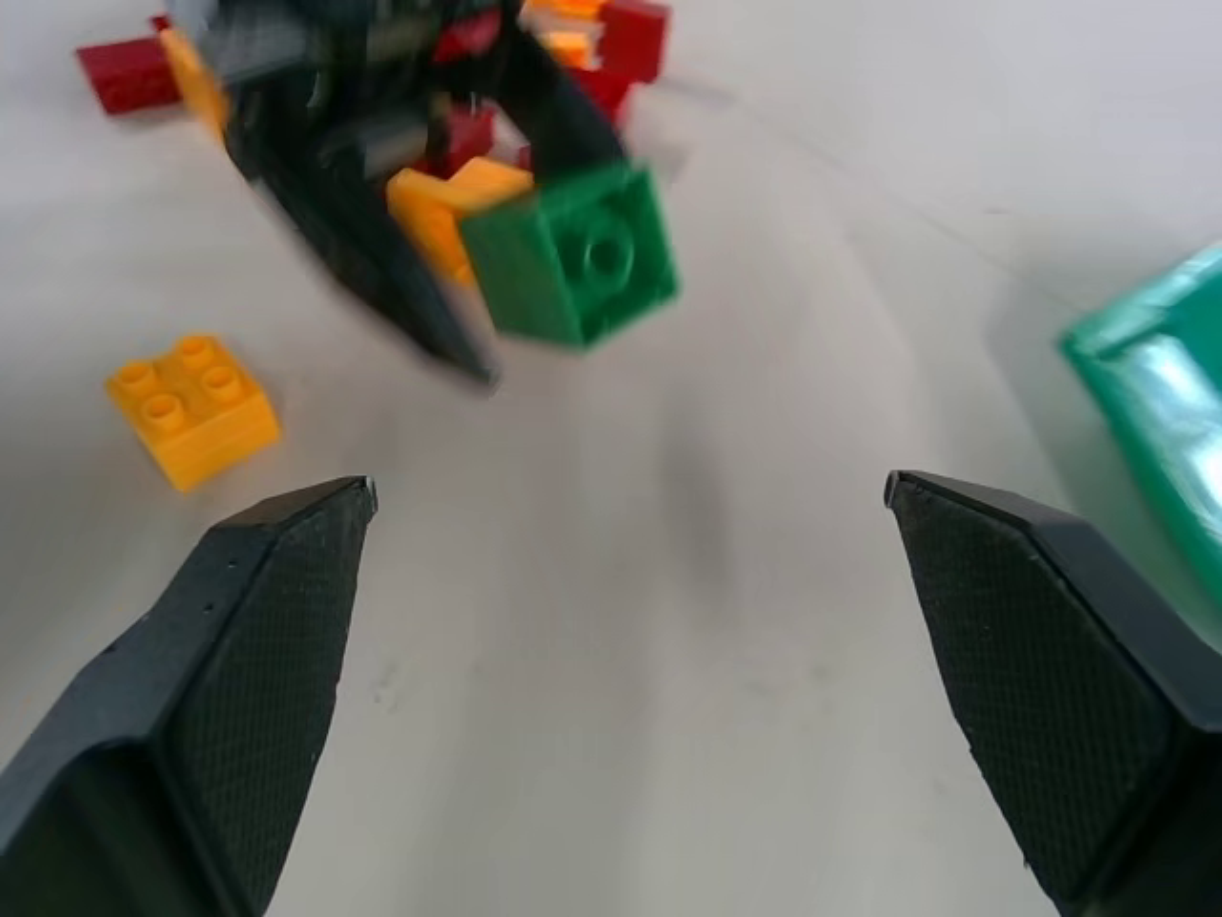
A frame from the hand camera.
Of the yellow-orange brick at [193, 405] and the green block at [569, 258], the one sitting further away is the yellow-orange brick.
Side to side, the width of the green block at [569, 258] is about forty-five millimetres.
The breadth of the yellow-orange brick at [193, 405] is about thirty-one millimetres.
